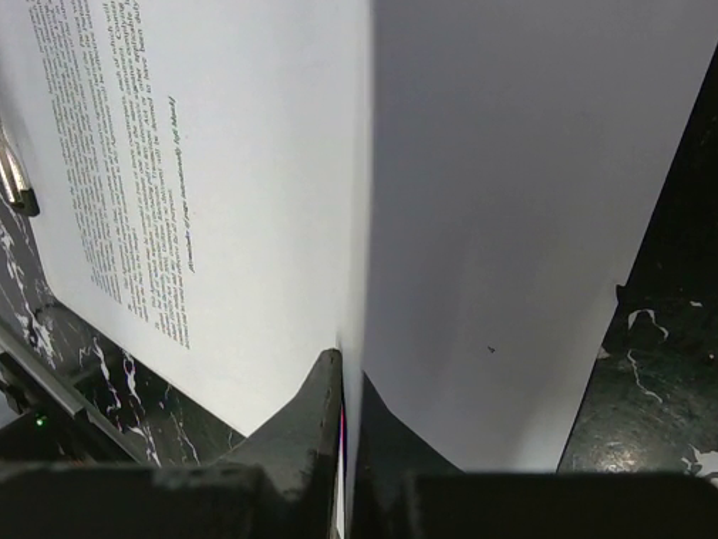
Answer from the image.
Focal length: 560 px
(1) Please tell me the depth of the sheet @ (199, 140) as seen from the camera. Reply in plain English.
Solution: The camera is 192 millimeters from the sheet @ (199, 140).
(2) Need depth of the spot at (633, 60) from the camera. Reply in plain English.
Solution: It's roughly 104 millimeters from the lens.
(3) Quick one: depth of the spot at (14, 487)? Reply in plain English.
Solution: About 31 millimeters from the camera.
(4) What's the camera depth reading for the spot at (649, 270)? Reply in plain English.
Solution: It's 114 millimeters away.
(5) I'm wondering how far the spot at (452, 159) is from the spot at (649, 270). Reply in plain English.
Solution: I get 50 millimeters.
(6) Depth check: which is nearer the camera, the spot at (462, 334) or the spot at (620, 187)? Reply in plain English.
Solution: The closer one is the spot at (620, 187).
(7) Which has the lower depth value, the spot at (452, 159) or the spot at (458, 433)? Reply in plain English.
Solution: That's the spot at (452, 159).
